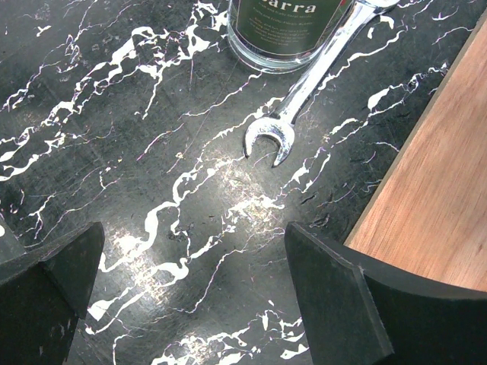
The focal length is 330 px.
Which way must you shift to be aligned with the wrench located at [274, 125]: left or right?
Right
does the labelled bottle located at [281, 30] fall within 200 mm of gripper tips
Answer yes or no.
Yes
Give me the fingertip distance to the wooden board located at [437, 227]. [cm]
23.8 cm
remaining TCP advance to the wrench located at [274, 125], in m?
0.152 m
